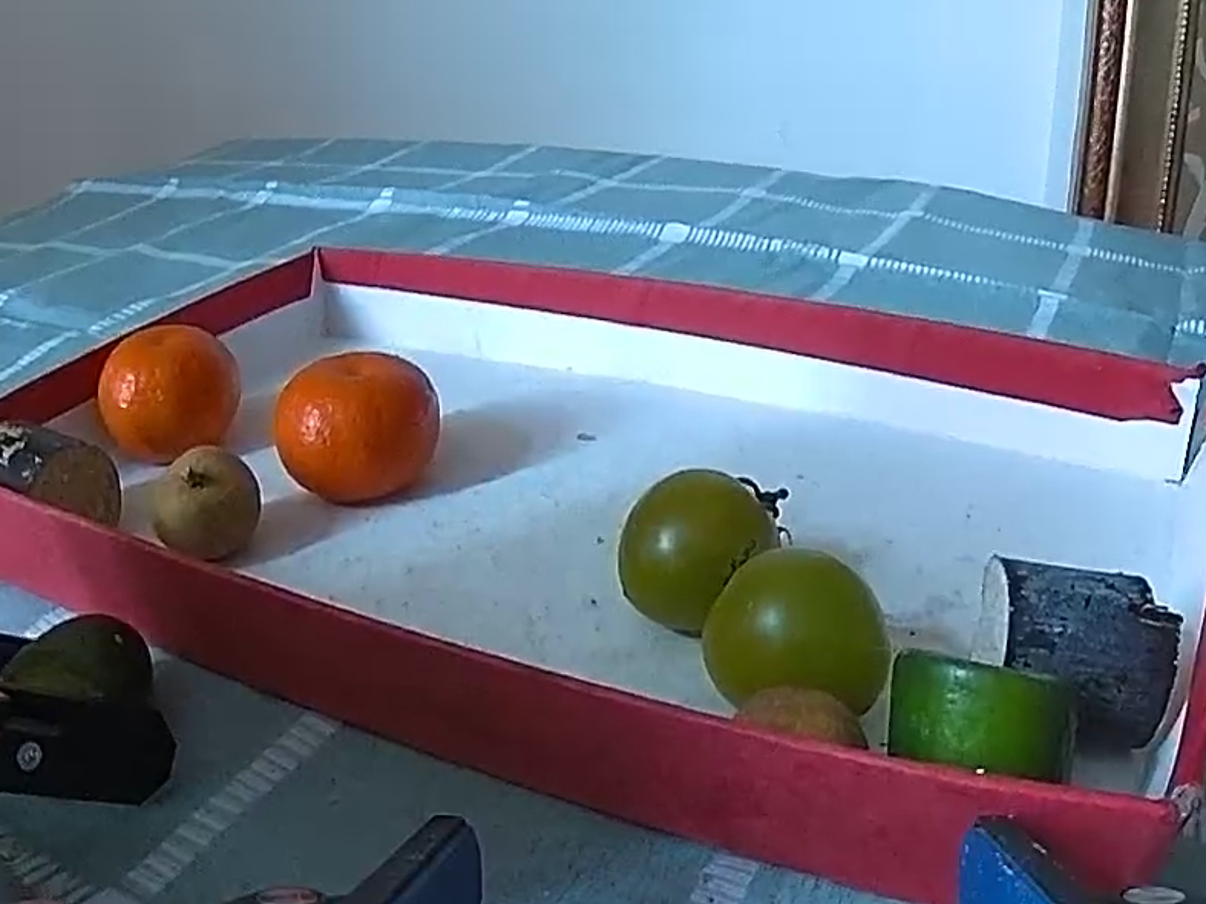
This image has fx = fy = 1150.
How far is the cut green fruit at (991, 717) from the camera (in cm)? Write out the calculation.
Physical size ~ 3.0 cm
Opposite edges: (890, 700), (1073, 732)
Size in the image = sqrt((1073 - 890)**2 + (732 - 700)**2) = 186 px
Depth = focal length * physical size / size in the image = 1150 * 3.0 / 186 = 18.5 cm
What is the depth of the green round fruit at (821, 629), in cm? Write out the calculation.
Physical size ~ 3.4 cm
Opposite edges: (706, 624), (886, 633)
Size in the image = sqrt((886 - 706)**2 + (633 - 624)**2) = 180 px
Depth = focal length * physical size / size in the image = 1150 * 3.4 / 180 = 21.7 cm
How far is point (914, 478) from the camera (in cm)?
31.5
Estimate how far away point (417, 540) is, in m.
0.283
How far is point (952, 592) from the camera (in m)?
0.268
